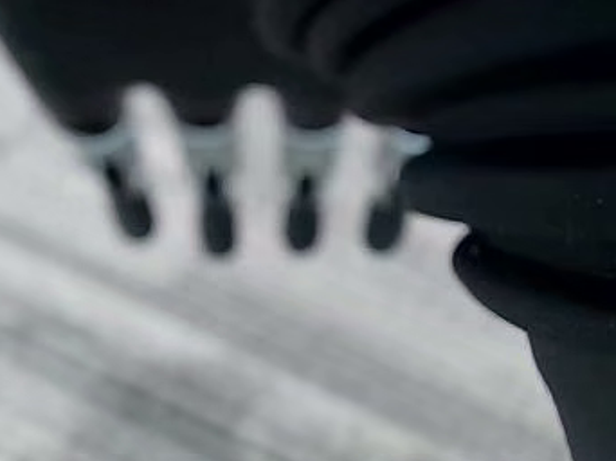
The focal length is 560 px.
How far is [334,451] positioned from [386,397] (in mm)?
48

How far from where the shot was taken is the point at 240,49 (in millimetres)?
103

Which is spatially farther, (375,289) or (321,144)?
(375,289)

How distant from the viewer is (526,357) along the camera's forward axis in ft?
1.193

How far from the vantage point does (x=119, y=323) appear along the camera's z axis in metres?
0.333

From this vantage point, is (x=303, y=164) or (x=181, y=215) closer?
(x=303, y=164)

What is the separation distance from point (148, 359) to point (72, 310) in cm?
5.6

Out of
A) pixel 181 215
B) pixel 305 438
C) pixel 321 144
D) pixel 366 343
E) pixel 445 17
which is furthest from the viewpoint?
pixel 181 215

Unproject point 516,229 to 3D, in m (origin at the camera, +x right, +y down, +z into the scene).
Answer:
(0.026, 0.000, 0.073)

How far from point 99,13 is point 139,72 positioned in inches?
0.51

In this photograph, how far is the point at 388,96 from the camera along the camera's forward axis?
0.076m

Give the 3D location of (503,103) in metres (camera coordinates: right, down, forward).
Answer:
(0.022, -0.014, 0.068)

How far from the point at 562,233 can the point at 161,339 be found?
0.965 ft

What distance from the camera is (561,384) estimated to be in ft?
0.280

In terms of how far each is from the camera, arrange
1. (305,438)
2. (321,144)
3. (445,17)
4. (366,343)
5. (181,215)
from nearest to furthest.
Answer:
(445,17)
(321,144)
(305,438)
(366,343)
(181,215)

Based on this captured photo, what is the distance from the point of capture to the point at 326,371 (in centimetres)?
33.5

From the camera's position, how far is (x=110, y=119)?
119 mm

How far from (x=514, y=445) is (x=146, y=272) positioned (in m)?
0.251

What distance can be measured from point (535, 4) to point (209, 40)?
0.055 metres

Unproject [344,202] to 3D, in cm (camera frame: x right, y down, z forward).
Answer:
(2.6, -1.9, 41.6)

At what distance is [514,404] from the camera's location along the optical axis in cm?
34.2

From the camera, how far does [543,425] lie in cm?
33.7

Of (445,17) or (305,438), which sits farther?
(305,438)
